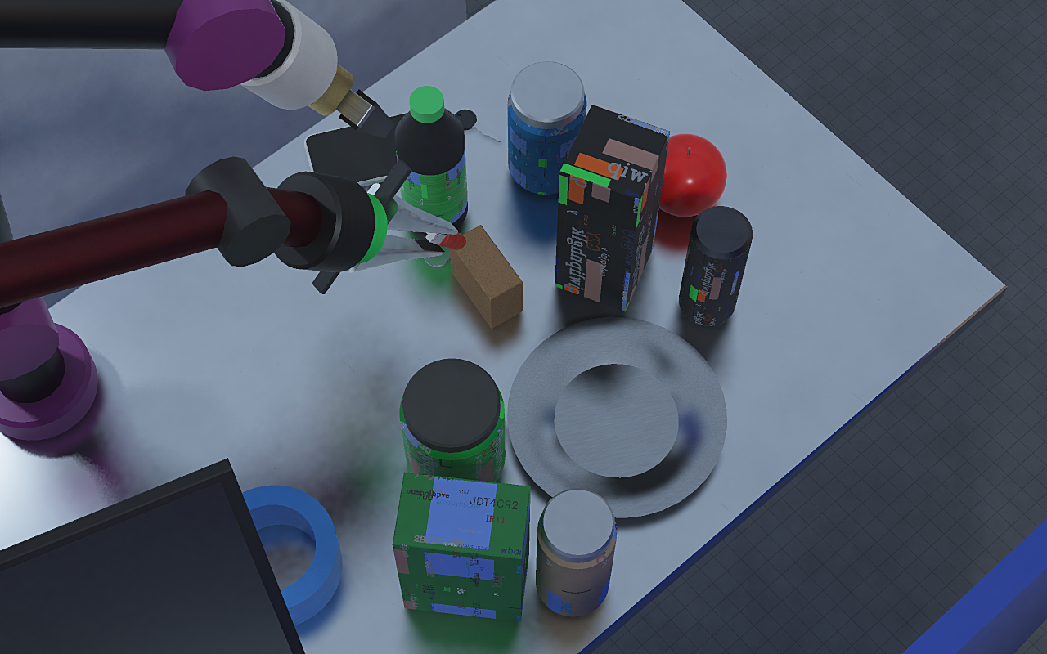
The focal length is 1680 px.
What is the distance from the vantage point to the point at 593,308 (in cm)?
156.4

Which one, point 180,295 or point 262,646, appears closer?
point 262,646

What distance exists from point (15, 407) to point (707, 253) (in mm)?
618

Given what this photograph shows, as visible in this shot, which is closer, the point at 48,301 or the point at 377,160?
the point at 377,160

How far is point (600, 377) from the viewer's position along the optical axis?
152.7 centimetres

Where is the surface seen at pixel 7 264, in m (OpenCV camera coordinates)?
(-0.333, -0.040, 1.089)

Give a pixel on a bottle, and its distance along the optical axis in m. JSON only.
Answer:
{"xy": [433, 157], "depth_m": 1.483}

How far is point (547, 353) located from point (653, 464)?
14.0 cm

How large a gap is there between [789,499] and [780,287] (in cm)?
91.8

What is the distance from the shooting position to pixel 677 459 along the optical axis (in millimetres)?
1486

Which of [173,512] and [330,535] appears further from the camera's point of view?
[330,535]

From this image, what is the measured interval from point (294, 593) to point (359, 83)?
0.930m

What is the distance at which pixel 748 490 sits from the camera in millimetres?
1482

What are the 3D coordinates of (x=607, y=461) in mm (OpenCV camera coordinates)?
(74, 119, 1490)

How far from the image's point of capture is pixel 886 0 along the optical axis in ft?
9.335

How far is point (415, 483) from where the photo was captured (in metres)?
1.312

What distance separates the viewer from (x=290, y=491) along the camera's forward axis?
142.8 cm

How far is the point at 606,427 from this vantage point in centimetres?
150.4

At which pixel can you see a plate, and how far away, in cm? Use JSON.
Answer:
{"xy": [617, 414], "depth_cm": 151.0}
